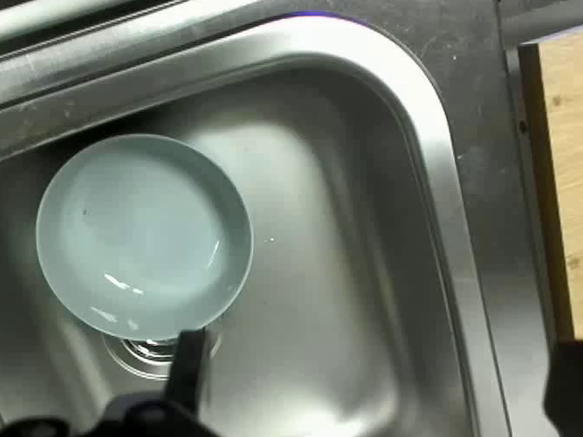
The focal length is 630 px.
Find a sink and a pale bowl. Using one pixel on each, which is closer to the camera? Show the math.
Sink: pixel (313, 392), depth ~ 64.1 cm
Pale bowl: pixel (143, 238), depth ~ 57.2 cm
Compare the depths: 57.2 < 64.1
Closer to the camera: pale bowl
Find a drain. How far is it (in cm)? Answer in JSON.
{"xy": [139, 363], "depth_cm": 61.3}
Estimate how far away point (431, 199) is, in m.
0.496
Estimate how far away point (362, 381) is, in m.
0.644
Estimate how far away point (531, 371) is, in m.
0.555
